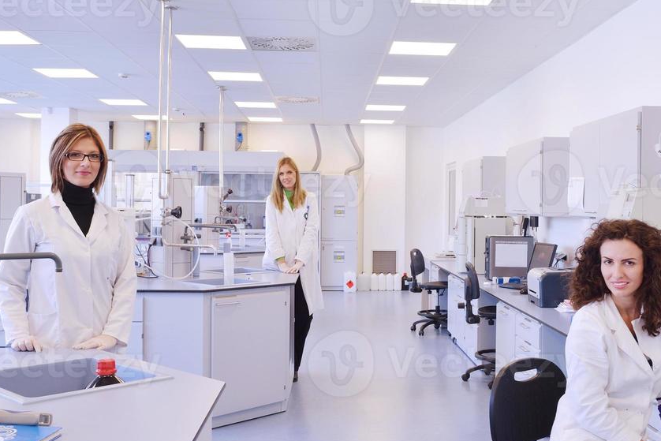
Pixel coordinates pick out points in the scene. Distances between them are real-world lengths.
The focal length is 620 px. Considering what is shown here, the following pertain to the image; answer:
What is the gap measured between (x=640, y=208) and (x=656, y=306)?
1.02m

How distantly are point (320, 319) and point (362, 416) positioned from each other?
349 centimetres

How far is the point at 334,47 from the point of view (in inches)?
223

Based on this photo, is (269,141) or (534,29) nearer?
(534,29)

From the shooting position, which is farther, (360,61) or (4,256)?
(360,61)

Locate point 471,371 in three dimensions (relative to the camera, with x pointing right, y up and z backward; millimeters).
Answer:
(1113, -1181, -4766)

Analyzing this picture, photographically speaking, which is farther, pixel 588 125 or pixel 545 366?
pixel 588 125

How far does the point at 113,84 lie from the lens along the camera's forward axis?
7745 mm

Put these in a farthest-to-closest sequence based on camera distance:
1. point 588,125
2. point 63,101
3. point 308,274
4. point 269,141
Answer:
1. point 269,141
2. point 63,101
3. point 308,274
4. point 588,125

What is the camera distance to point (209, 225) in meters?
4.10

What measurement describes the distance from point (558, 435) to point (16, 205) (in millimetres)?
3569

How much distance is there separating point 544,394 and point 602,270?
46 cm

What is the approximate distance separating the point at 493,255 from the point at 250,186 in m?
5.88

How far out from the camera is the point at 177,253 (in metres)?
4.16

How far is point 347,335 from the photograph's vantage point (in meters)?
6.55

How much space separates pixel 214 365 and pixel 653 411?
2489mm

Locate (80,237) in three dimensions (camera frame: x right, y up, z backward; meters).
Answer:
(-0.93, -0.06, -2.42)

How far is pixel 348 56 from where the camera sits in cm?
596

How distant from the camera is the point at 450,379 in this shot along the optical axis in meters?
4.85

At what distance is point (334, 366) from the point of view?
533 cm

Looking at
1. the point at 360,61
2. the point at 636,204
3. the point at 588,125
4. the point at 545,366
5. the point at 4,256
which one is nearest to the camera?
the point at 4,256

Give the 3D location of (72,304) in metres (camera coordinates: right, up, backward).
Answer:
(-0.95, -0.31, -2.41)

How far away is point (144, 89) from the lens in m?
8.03
